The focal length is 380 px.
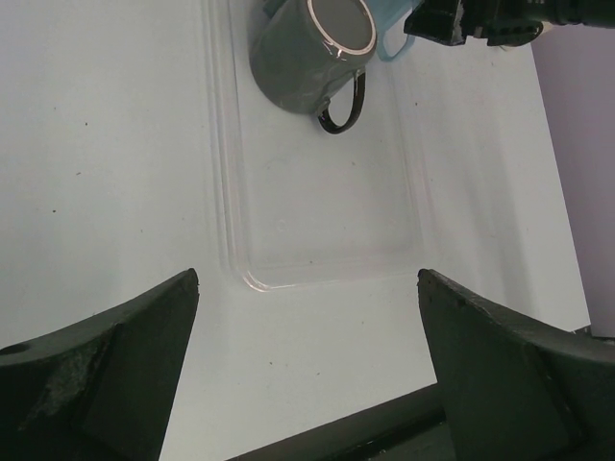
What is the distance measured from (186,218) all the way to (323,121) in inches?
6.63

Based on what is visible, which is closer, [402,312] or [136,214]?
[136,214]

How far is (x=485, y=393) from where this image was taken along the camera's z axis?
92 millimetres

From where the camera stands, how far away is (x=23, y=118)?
0.244m

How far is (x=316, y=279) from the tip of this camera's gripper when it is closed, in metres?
0.206

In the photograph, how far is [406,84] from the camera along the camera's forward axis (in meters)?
0.484

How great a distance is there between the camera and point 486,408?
0.091m

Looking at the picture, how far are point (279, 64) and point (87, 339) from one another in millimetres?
298

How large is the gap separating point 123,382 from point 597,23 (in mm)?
366

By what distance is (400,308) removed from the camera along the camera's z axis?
0.409 meters

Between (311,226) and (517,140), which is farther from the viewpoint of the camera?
(517,140)

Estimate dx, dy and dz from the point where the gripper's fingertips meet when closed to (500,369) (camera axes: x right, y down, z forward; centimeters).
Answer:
(4.5, 1.3, -6.5)

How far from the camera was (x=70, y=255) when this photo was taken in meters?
0.246

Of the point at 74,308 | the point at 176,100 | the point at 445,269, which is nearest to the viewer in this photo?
the point at 74,308

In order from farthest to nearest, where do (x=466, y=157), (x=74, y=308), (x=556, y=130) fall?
(x=556, y=130), (x=466, y=157), (x=74, y=308)

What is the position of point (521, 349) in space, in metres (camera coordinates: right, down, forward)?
(0.043, 0.023, 0.075)

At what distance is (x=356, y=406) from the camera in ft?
1.166

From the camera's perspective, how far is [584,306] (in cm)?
67.2

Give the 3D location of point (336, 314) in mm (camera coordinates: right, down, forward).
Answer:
(25, 78, 360)

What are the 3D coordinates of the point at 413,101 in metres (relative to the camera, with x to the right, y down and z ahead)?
(0.134, -0.172, 0.486)

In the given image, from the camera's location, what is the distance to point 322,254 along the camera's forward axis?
0.363 meters

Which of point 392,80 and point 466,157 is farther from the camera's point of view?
point 466,157

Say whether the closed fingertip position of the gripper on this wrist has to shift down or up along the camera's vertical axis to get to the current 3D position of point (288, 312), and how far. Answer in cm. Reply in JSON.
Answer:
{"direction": "down", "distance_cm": 5.2}

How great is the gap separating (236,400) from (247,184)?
0.177 metres

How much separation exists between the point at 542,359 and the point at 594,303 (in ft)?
2.726

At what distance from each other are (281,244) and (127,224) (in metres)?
0.127

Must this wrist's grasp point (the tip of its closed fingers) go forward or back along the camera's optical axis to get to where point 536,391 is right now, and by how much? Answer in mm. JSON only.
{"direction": "back", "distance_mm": 79}
